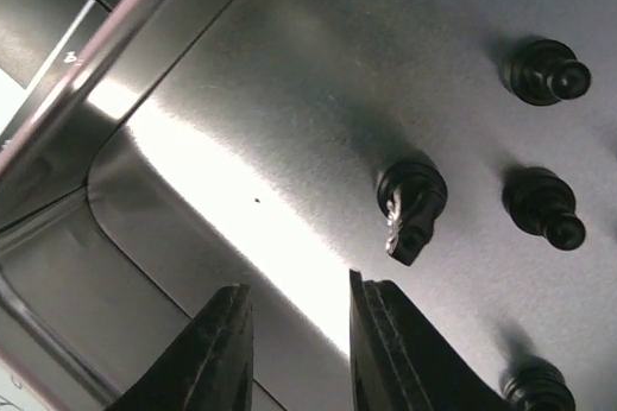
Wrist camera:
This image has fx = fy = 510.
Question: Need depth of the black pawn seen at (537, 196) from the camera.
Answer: Around 12 centimeters.

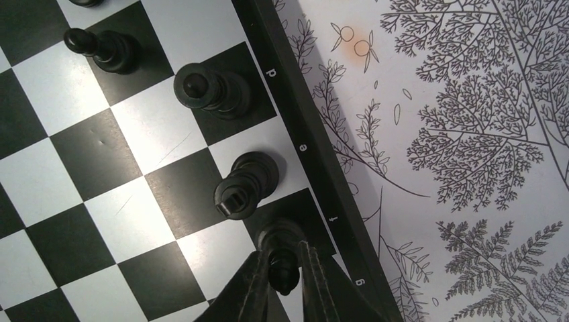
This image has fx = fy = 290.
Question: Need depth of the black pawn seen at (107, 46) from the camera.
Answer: Around 10 centimeters.

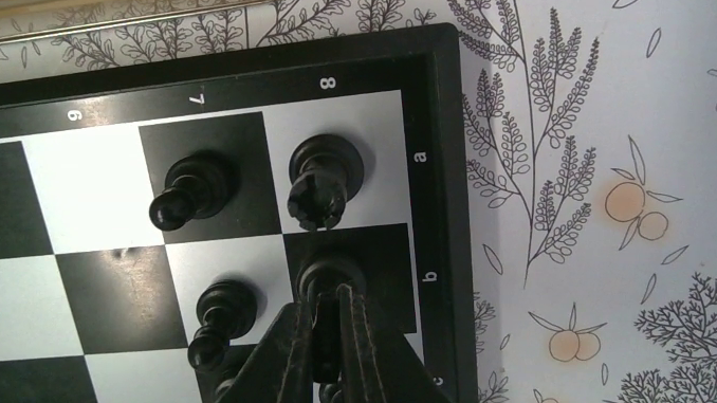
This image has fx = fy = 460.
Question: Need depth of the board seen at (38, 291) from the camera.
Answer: Around 13 centimeters.

